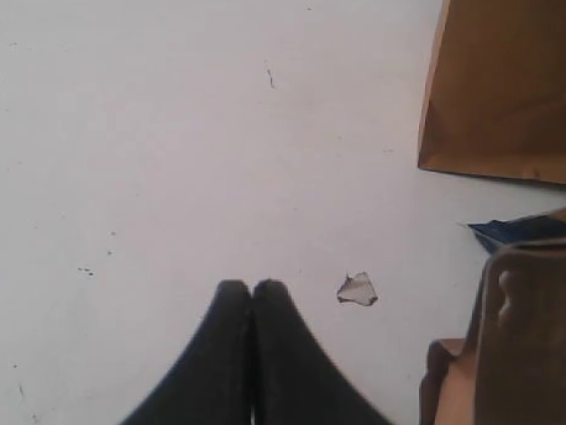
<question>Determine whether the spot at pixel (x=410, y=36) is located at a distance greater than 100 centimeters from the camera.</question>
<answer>no</answer>
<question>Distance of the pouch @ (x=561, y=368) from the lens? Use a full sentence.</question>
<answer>Seen from the camera, the pouch @ (x=561, y=368) lies at a depth of 15.0 centimeters.</answer>
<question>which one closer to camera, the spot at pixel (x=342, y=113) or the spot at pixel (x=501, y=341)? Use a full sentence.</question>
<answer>Between the spot at pixel (x=501, y=341) and the spot at pixel (x=342, y=113), the nearer to the camera turns out to be the spot at pixel (x=501, y=341).</answer>
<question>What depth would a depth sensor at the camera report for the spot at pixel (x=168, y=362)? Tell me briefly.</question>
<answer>The spot at pixel (x=168, y=362) sits 28.7 centimeters from the camera.</answer>
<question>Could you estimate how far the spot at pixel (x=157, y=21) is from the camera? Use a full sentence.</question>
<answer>Seen from the camera, the spot at pixel (x=157, y=21) lies at a depth of 53.8 centimeters.</answer>
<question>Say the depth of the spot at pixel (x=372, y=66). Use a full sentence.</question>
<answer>In this image, the depth of the spot at pixel (x=372, y=66) is roughly 51.4 centimeters.</answer>
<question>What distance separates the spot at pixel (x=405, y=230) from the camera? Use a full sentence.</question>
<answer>The photo places the spot at pixel (x=405, y=230) at a depth of 37.1 centimeters.</answer>
